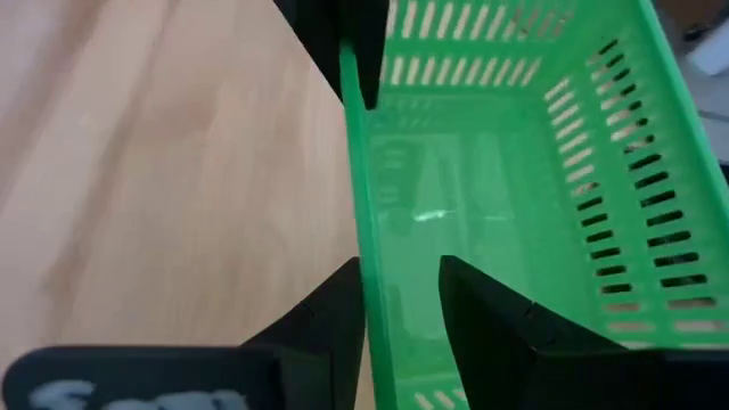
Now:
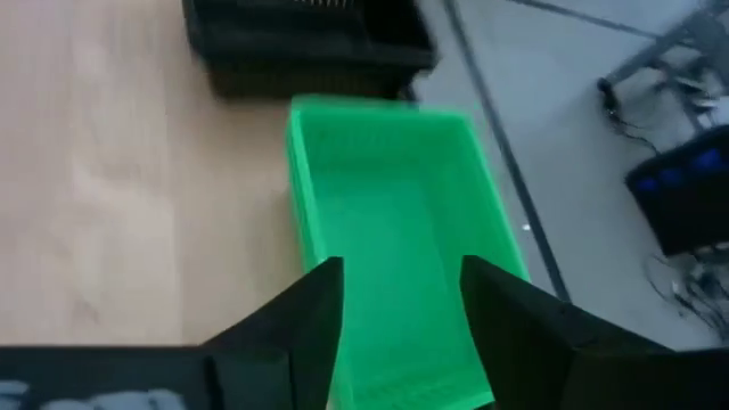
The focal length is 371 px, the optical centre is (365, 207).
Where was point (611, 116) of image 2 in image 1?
out of view
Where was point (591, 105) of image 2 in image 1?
out of view
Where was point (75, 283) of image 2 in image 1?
out of view
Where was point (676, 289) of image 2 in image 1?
out of view
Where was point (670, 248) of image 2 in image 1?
out of view
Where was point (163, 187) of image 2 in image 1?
hidden
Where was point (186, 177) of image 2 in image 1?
hidden
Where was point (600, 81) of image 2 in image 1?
out of view
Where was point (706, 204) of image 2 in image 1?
out of view
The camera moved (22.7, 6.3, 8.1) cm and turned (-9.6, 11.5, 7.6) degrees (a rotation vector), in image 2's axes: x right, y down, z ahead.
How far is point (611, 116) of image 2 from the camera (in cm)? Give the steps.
Match in image 1: out of view, so can't triangulate
Estimated depth ≈ 202.8 cm
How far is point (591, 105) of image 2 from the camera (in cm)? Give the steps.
Match in image 1: out of view, so can't triangulate
Estimated depth ≈ 199.7 cm
